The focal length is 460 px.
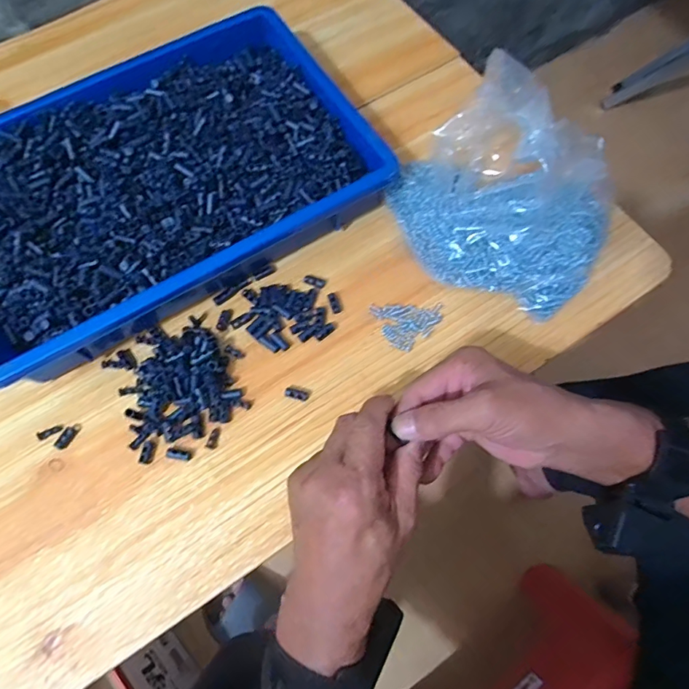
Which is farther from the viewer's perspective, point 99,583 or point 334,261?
point 334,261

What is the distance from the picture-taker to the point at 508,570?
2.696 ft

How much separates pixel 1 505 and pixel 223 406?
185 mm

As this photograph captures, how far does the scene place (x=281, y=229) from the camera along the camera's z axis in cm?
39.4

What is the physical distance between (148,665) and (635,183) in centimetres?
146.4

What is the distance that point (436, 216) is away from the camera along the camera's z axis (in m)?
0.397

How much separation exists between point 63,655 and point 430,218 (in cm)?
43.6

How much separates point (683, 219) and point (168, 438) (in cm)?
131.5

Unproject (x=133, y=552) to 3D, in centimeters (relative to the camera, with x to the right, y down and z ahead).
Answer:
(-16.0, 15.8, 34.9)

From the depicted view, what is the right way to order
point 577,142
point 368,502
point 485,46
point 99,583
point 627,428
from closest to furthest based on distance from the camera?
point 368,502 → point 627,428 → point 99,583 → point 577,142 → point 485,46

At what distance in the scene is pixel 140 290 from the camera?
367mm

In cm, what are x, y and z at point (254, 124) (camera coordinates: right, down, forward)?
(-8.1, -19.9, 41.5)

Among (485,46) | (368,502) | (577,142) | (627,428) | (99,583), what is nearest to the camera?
(368,502)

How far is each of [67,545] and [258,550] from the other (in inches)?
5.82

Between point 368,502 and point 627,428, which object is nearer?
point 368,502

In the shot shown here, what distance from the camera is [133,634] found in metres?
0.327

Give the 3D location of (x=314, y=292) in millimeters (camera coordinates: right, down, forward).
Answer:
(-27, -47, 411)

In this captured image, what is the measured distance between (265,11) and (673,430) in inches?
20.21

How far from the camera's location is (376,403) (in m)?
0.311

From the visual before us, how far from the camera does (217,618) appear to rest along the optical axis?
2.496ft

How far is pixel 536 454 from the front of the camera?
0.301 meters

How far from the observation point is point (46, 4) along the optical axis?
21.12 inches

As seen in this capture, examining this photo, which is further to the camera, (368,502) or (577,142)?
(577,142)
